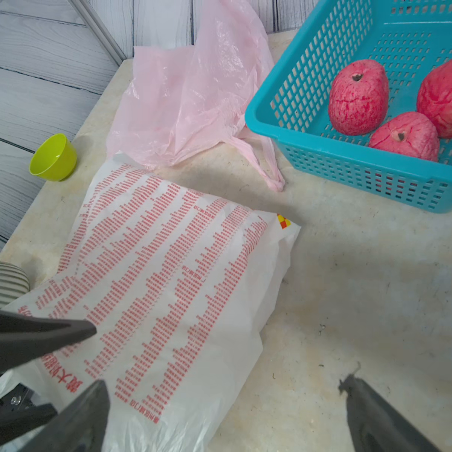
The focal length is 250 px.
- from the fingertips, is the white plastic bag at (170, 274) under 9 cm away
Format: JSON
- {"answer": false}
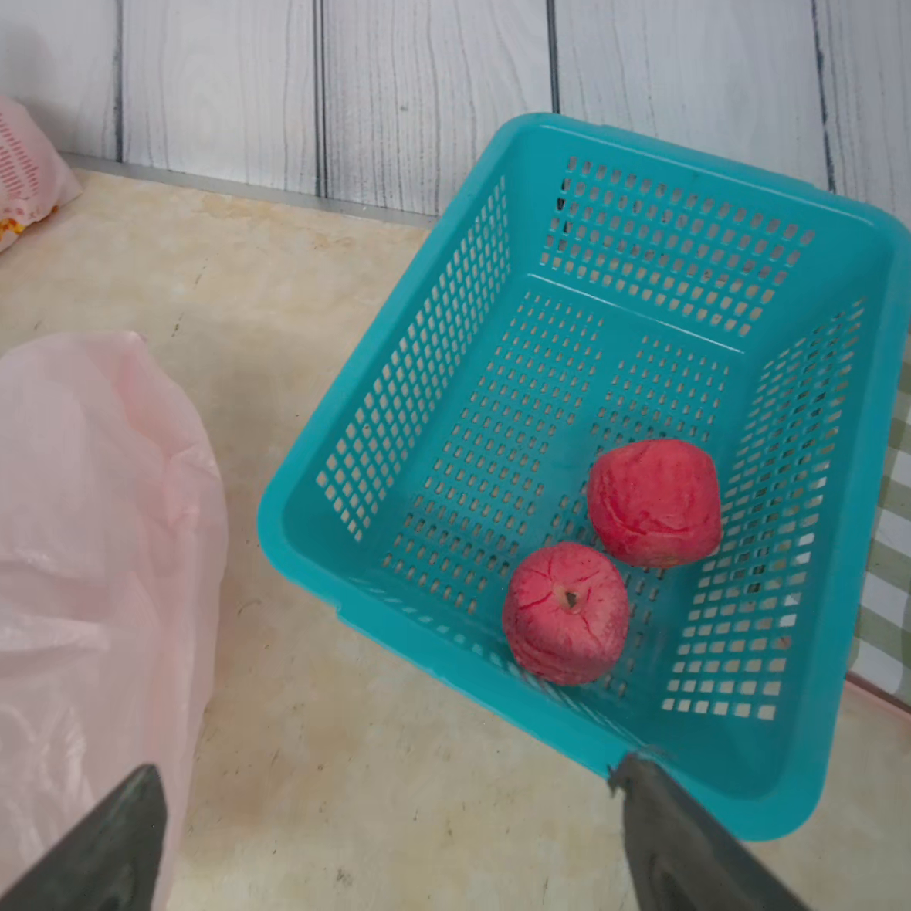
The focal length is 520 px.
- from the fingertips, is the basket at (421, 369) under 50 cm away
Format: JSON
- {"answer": true}
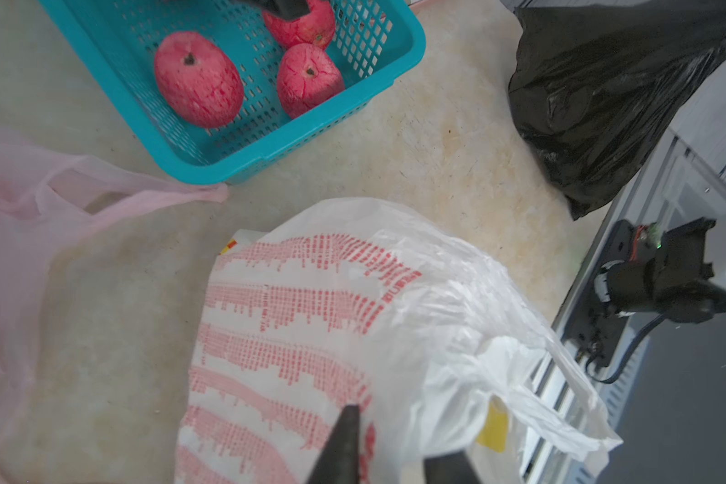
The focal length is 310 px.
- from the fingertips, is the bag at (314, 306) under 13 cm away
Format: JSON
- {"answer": true}
